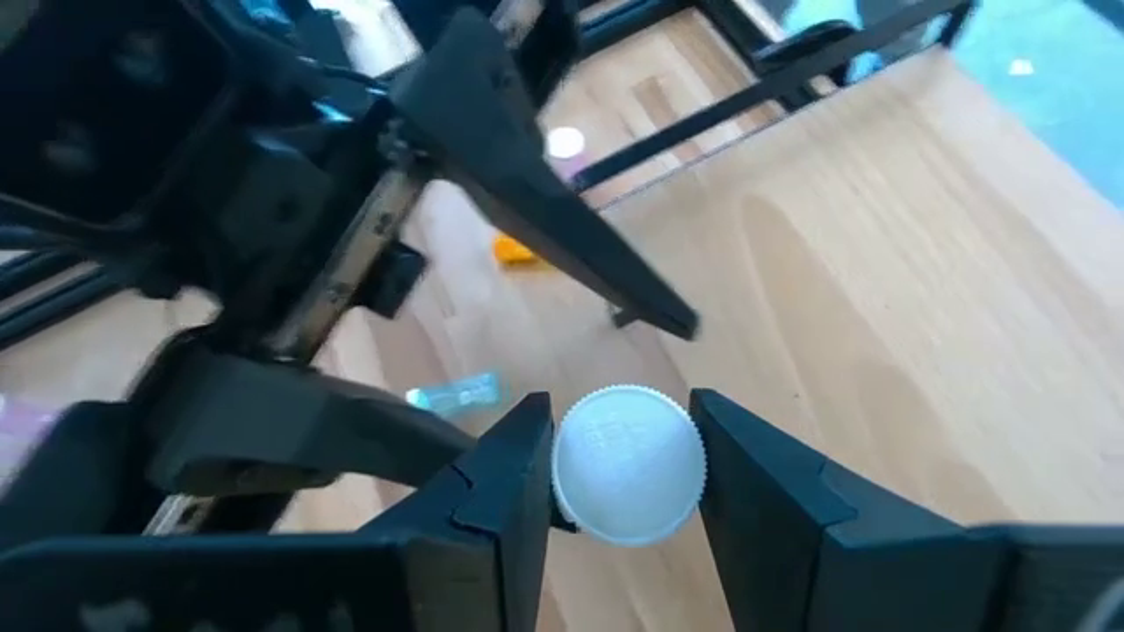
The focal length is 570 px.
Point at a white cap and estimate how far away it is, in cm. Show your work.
Pixel: (626, 457)
Endpoints: (628, 385), (628, 545)
Size in pixels = 545 - 385 = 160 px
Real size ≈ 2.6 cm
Distance from the camera = focal length · real size / size in pixels = 570 · 2.6 / 160 = 9.3 cm
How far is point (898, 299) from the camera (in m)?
0.236
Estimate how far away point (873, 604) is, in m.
0.052
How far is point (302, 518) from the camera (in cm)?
39.4
